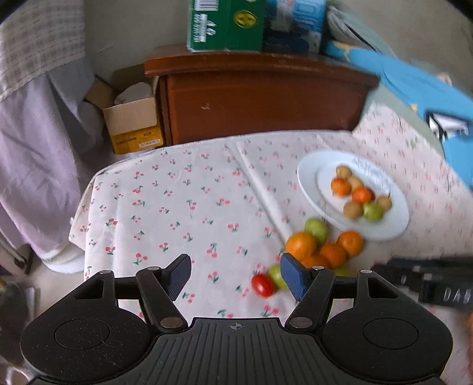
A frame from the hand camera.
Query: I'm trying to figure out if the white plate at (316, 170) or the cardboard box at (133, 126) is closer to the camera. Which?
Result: the white plate
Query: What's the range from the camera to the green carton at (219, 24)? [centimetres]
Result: roughly 24.9cm
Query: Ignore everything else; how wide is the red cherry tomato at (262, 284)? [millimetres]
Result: roughly 19mm
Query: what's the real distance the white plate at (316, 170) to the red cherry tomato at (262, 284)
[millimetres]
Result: roughly 223mm
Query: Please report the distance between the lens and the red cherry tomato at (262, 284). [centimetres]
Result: roughly 20.3cm
